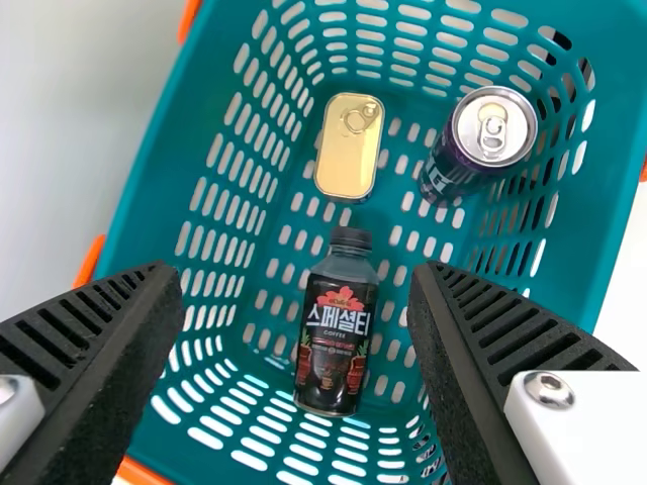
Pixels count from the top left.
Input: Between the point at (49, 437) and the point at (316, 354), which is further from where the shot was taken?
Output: point at (316, 354)
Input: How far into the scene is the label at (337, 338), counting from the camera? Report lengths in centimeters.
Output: 33.4
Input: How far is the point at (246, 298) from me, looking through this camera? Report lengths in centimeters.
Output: 41.1
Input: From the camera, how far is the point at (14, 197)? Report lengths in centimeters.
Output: 30.7
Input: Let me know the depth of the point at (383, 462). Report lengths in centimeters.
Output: 30.6
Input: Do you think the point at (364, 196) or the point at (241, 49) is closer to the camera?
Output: point at (241, 49)
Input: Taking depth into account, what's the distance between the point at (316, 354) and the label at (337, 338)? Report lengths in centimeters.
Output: 2.2
